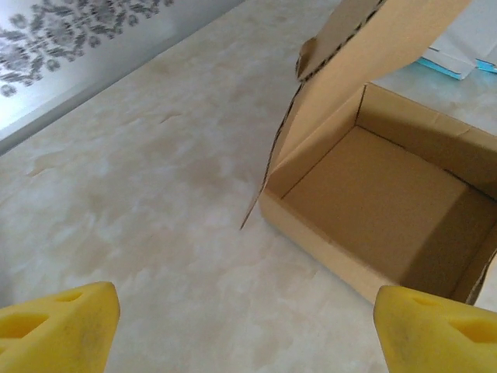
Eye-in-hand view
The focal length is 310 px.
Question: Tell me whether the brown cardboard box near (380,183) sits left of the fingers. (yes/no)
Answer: No

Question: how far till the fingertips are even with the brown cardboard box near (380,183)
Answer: 18.1 cm

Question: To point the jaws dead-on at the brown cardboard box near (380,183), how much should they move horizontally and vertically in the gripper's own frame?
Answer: Right 12.2 cm, down 4.4 cm

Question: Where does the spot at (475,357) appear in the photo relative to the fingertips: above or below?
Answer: Below

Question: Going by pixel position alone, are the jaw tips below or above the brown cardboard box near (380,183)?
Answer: Below

